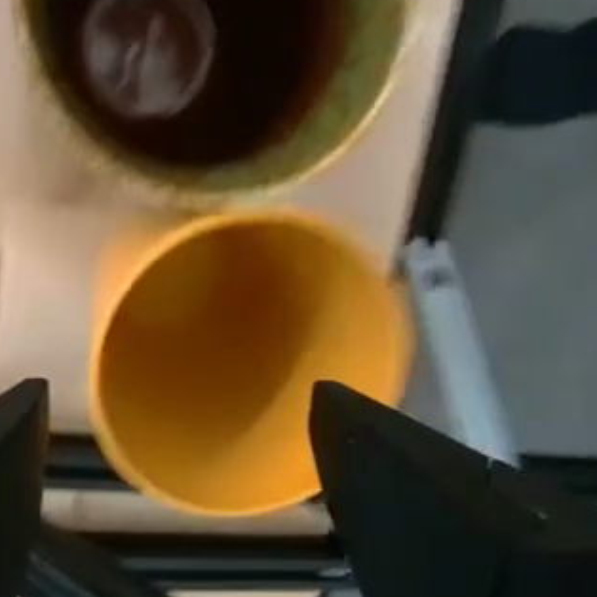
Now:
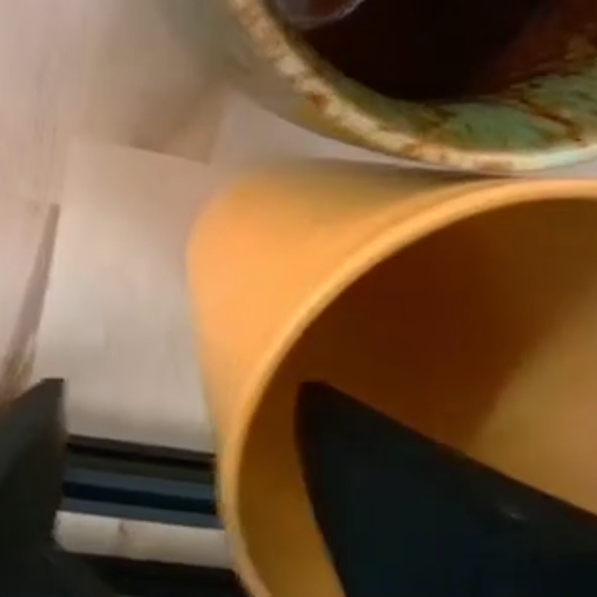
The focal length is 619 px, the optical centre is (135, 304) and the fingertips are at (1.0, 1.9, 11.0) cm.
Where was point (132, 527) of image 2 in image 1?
[86, 495]
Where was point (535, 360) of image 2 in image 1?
[303, 351]
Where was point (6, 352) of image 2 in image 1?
out of view
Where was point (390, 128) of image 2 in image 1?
[162, 185]
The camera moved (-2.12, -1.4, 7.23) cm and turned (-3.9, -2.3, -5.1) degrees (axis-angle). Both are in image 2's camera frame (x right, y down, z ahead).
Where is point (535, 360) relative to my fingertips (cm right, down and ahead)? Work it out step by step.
Match in image 1: (303, 351)
Lens distortion: small
Without the rotation = (303, 351) rotated by (3.9, 2.3, 5.1) degrees = (326, 325)
Shift in x = 326 - 535 = -209 px
Pixels from centre = 326 - 135 = 191 px
Depth = (focal length * move right - pixels from centre * move ahead) / shift = (619 * (-2.12) - 191 * 7.23) / (-209) = (-1312.28 - 1380.93) / (-209) = -2693.21 / (-209) = 12.9 cm
Right of the camera = (x - centre x) * depth / focal length = (535 - 135) * 12.9 / 619 = 8.3 cm
Down from the camera = (y - centre y) * depth / focal length = (360 - 304) * 12.9 / 619 = 1.2 cm
Offset = (right, down, depth) - fingertips = (8.3, 1.2, 12.9) - (1.0, 1.9, 11.0) = (7.3, -0.7, 1.9) cm
If I closed now, would that point be between the fingertips? no
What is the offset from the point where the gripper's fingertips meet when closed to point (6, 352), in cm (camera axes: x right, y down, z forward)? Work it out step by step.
Match in image 1: out of view, so can't triangulate
Estimated depth ~ 24.1 cm
Right of the camera = (x - centre x) * depth / focal length = (6 - 135) * 24.1 / 619 = -5.0 cm
Down from the camera = (y - centre y) * depth / focal length = (352 - 304) * 24.1 / 619 = 1.9 cm
Offset = (right, down, depth) - fingertips = (-5.0, 1.9, 24.1) - (1.0, 1.9, 11.0) = (-6.0, 0.0, 13.1) cm
If I closed now, would that point be between the fingertips? no
